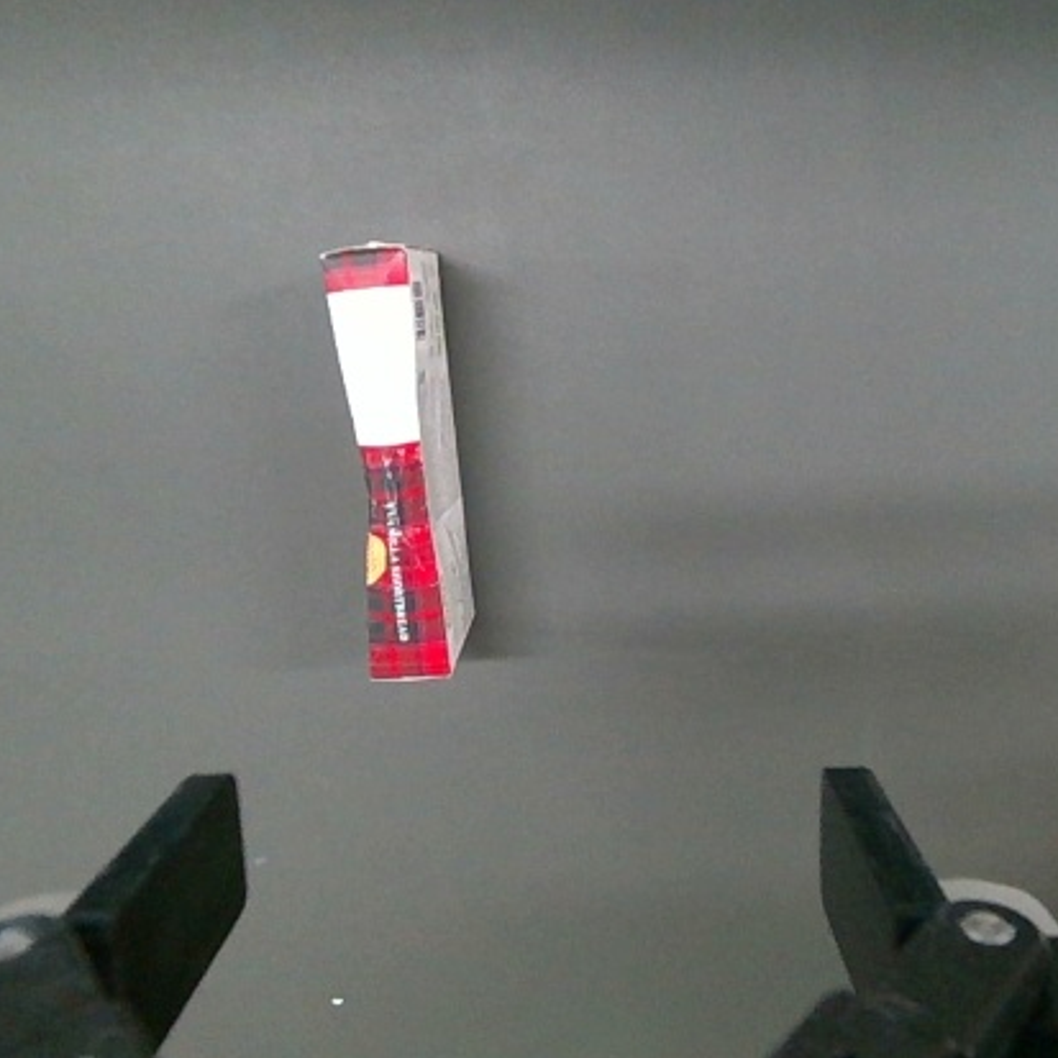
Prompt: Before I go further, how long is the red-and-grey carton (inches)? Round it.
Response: 8 inches.

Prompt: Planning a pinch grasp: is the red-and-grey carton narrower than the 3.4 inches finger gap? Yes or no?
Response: Yes.

